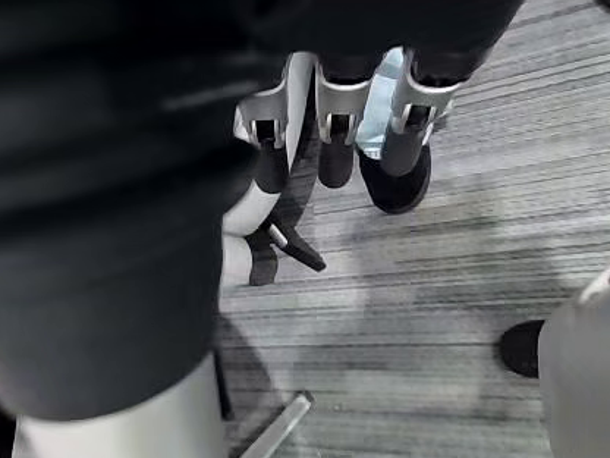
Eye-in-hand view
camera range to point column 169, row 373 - 0.064 meters.
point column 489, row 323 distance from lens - 0.553 meters.
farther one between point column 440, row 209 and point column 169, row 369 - Point column 440, row 209.
